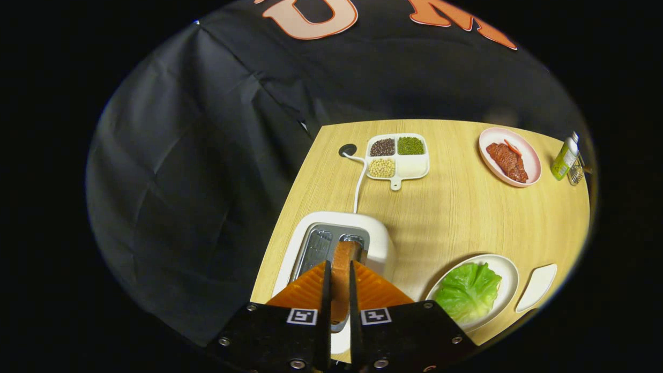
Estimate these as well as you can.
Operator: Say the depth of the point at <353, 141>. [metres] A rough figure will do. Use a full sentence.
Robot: The range from the camera to the point at <353, 141> is 0.52 m.
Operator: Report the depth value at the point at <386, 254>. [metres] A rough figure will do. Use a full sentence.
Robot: The camera is separated from the point at <386, 254> by 0.16 m.
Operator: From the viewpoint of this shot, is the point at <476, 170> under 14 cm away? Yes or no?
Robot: no
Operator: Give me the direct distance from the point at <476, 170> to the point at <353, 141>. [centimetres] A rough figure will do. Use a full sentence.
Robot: The actual distance between the point at <476, 170> and the point at <353, 141> is close to 36 cm.
